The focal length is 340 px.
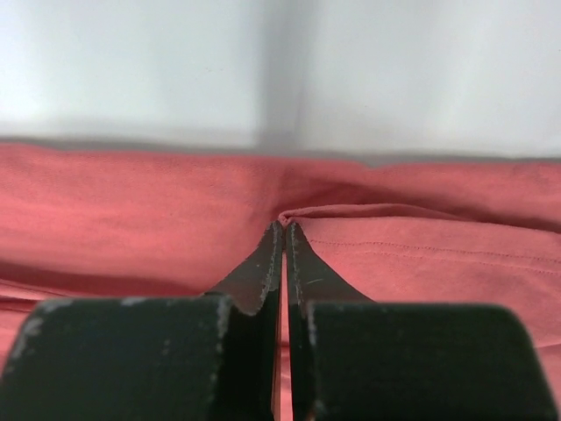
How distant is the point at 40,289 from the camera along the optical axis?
0.220 meters

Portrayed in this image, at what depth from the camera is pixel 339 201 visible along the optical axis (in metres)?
0.187

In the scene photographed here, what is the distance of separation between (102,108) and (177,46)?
50 mm

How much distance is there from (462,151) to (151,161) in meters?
0.160

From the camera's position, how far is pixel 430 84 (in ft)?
0.512

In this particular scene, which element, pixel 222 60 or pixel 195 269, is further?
pixel 195 269

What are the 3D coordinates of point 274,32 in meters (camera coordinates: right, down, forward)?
(-0.004, -0.078, 0.148)

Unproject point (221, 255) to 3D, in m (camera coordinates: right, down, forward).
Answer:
(-0.037, 0.025, 0.198)

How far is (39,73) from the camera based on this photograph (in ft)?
0.525

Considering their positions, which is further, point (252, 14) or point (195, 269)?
point (195, 269)

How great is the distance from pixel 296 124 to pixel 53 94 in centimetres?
11.9

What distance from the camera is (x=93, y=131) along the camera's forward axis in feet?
0.565

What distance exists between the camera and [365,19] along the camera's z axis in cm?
14.5

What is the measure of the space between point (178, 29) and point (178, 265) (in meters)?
0.127

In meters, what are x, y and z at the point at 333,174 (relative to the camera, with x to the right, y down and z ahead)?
(0.026, -0.020, 0.181)

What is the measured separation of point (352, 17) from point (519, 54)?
0.248ft

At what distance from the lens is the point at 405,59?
0.151m

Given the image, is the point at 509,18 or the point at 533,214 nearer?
the point at 509,18

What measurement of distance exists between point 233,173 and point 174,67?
5.6cm

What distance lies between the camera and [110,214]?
0.195 m

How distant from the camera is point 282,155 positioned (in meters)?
0.174
